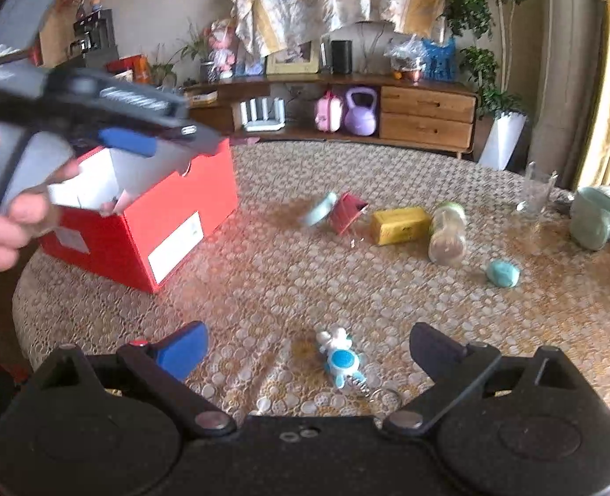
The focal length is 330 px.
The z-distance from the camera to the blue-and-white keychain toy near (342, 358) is 0.25 m.
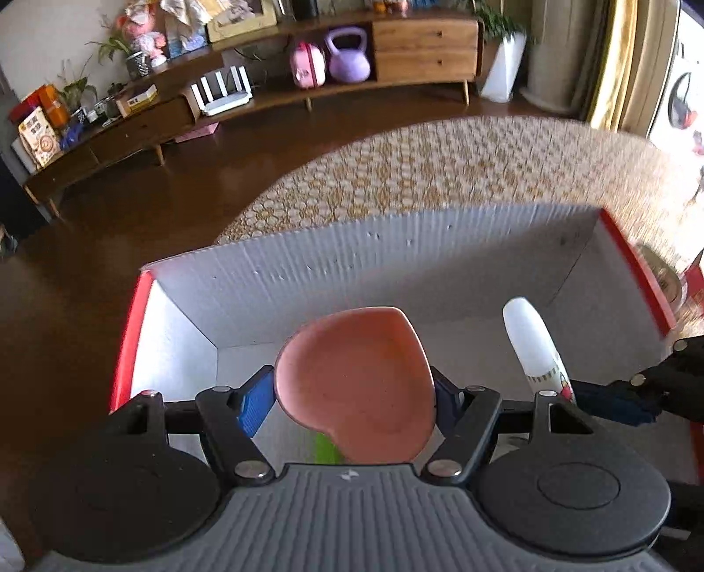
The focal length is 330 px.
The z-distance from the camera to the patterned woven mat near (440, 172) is 0.35 m.
